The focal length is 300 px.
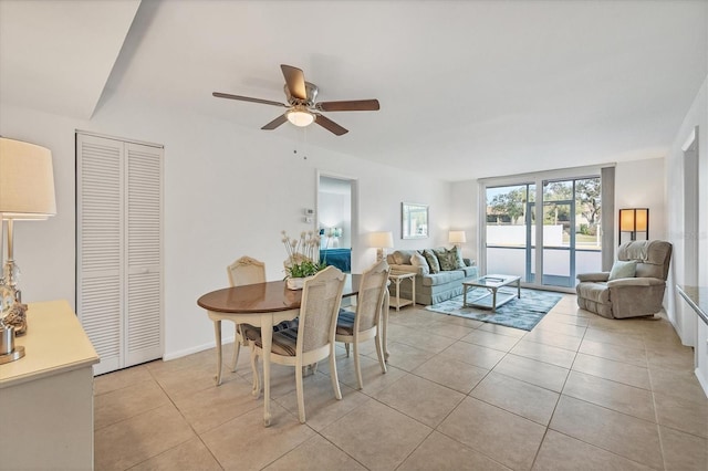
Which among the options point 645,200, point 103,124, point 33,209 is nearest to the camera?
point 33,209

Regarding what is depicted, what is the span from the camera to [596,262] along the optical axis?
6.02 meters

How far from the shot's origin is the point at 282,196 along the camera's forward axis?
13.3 ft

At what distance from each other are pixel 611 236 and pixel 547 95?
176 inches

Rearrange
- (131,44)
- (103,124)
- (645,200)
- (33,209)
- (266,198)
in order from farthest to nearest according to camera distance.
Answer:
(645,200), (266,198), (103,124), (131,44), (33,209)

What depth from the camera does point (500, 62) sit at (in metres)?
2.25

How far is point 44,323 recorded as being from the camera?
1.56 m

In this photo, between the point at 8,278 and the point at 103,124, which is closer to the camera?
the point at 8,278

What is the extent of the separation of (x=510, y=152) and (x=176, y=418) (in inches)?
211

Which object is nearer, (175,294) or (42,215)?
(42,215)

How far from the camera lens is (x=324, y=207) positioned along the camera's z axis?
10188 millimetres

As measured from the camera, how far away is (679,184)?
369cm

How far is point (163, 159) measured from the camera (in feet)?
10.1

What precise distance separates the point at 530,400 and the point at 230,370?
2582 millimetres

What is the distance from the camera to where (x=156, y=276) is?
3.09 metres

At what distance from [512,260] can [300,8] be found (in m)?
6.97

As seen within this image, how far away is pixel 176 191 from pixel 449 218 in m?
6.46

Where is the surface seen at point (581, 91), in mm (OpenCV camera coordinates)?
(2046, -1299, 2732)

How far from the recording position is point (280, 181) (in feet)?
13.3

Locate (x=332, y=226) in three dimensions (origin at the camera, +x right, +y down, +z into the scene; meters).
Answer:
(-0.74, -0.32, 10.44)

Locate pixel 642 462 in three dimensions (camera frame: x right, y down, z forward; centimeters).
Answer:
(162, 128, 171)

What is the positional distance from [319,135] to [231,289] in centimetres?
234

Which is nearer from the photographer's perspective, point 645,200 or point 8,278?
point 8,278
